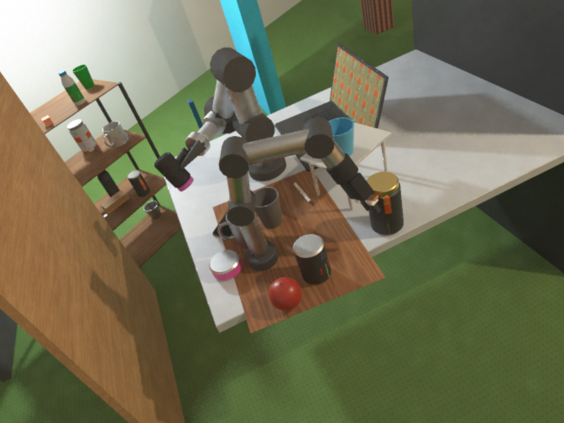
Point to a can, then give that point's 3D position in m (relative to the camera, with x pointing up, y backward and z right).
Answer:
(225, 264), at (-0.141, -1.164, -0.150)

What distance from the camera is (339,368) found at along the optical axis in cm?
156.8

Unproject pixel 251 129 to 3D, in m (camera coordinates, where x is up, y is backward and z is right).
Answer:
(0.246, -1.322, -0.092)

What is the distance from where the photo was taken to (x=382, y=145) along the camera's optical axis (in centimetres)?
124.1

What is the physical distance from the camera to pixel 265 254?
1152mm

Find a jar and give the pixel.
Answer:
[387,203]

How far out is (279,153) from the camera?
0.962 m

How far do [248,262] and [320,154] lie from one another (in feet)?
1.170

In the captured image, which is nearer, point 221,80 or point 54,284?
point 54,284

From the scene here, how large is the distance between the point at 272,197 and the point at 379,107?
0.442 meters

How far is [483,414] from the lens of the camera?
4.447 ft

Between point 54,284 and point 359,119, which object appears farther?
point 359,119

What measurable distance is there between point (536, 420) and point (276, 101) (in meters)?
2.217

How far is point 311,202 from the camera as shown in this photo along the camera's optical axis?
1.303m

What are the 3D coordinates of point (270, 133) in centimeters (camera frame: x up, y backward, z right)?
(24.2, -135.9, -3.5)

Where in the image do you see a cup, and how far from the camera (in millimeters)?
[269, 211], 1220 millimeters

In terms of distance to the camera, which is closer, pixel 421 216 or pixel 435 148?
pixel 421 216

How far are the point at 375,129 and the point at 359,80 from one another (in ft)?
0.963

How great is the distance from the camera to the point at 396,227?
113.0cm

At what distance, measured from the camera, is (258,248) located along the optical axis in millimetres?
1128
